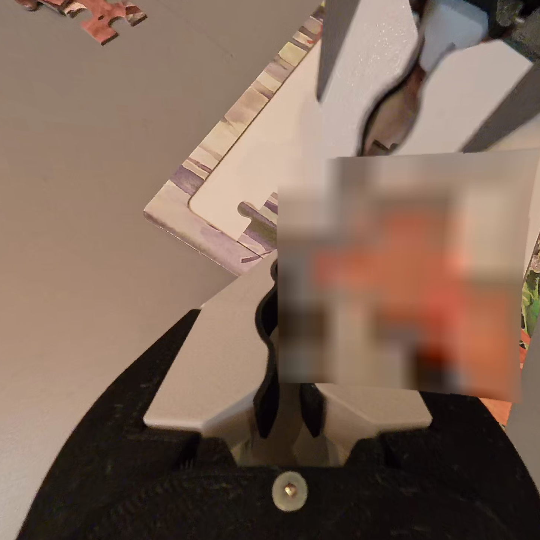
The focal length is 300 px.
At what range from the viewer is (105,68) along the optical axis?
167 millimetres

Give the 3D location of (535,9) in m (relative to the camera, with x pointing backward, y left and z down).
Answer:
(-0.095, -0.086, -0.083)

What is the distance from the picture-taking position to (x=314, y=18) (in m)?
0.199

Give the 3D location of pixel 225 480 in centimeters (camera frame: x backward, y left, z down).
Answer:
(-5.0, 0.7, 3.6)

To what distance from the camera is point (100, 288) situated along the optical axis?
0.139 metres

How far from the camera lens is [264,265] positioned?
0.121 m

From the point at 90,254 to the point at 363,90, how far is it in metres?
0.133

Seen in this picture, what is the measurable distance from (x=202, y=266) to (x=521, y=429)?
0.629ft

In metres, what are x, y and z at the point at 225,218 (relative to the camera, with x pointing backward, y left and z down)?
(-0.156, 0.022, -0.025)

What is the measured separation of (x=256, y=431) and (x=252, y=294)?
0.045 m

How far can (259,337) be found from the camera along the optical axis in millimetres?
85

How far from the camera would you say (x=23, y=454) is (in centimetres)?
11.9

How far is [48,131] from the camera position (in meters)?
0.154

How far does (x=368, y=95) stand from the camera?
11.5 centimetres

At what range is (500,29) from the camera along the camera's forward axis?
97 mm

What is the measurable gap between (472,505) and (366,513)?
0.020 metres
